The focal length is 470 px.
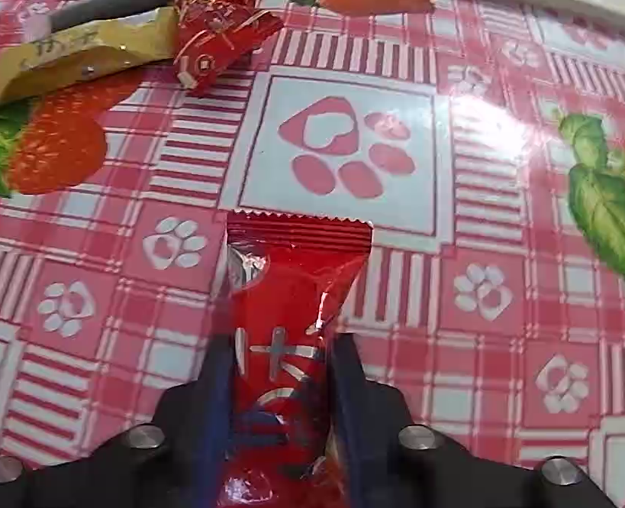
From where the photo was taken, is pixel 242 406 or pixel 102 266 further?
pixel 102 266

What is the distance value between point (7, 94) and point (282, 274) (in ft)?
0.472

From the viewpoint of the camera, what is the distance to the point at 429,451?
7.6 cm

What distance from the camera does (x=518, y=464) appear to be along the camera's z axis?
0.118 m

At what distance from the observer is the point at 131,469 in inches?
2.69

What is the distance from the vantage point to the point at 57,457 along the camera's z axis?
4.39 inches

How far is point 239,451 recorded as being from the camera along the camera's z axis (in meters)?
0.102

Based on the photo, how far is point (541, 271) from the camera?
0.472 feet

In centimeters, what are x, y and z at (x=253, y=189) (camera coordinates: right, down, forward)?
(-1.9, -2.1, 15.2)

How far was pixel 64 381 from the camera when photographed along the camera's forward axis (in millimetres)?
121

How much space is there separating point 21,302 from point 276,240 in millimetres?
86

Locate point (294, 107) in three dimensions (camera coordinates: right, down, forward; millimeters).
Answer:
(-6, -54, 168)

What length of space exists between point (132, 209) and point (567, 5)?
0.803ft

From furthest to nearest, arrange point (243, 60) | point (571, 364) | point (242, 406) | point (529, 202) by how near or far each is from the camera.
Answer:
1. point (243, 60)
2. point (529, 202)
3. point (571, 364)
4. point (242, 406)

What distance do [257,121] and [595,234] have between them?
0.132 metres

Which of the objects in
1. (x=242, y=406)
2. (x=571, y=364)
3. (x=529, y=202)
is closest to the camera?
(x=242, y=406)

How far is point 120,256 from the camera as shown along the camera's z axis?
13.9 centimetres

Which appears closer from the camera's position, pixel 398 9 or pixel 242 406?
pixel 242 406

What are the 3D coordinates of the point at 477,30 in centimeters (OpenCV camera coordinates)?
(8.1, -10.6, 19.8)

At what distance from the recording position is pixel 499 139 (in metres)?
0.167

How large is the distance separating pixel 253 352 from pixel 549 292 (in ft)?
0.320
